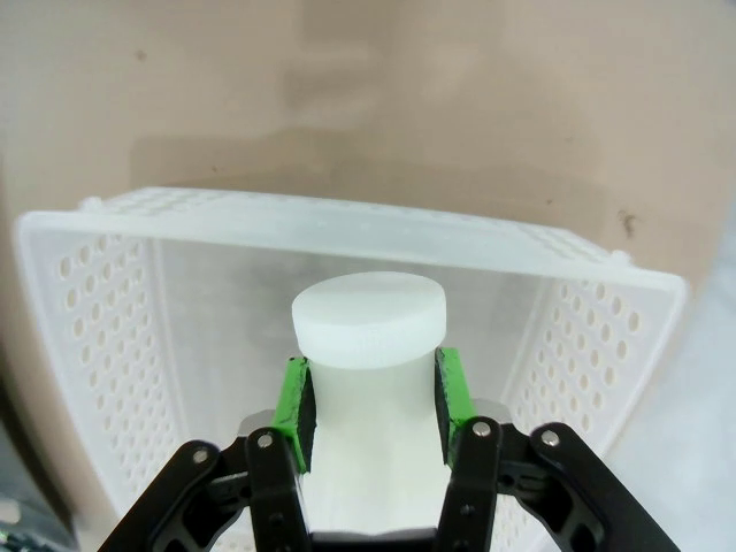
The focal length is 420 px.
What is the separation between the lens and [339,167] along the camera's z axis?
168 millimetres

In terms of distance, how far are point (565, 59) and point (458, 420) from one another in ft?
0.496

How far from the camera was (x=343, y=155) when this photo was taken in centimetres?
16.6

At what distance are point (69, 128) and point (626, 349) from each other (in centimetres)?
25.6

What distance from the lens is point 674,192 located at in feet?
0.566

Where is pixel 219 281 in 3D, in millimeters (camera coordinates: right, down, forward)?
(-71, -2, 188)

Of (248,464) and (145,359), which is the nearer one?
(248,464)

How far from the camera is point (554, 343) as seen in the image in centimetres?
18.6

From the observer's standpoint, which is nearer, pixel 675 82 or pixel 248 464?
pixel 248 464

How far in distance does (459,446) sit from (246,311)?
13.0 centimetres

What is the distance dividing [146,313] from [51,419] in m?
0.162

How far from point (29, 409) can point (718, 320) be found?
494mm

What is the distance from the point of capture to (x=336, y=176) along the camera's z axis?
0.170 metres

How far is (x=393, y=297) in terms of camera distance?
134mm

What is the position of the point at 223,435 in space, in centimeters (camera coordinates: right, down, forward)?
(-8.9, 9.1, 23.3)

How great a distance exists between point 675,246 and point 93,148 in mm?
300

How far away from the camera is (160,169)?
16.4 cm

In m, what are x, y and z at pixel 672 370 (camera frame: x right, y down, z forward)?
(0.201, 0.057, 0.223)

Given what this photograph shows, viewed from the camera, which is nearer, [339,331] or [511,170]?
[339,331]

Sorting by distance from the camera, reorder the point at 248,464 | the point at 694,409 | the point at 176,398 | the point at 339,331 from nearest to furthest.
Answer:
the point at 248,464 < the point at 339,331 < the point at 176,398 < the point at 694,409

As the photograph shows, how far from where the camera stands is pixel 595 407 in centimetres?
14.6

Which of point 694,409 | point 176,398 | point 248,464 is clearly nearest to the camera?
point 248,464

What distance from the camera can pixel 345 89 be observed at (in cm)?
15.4
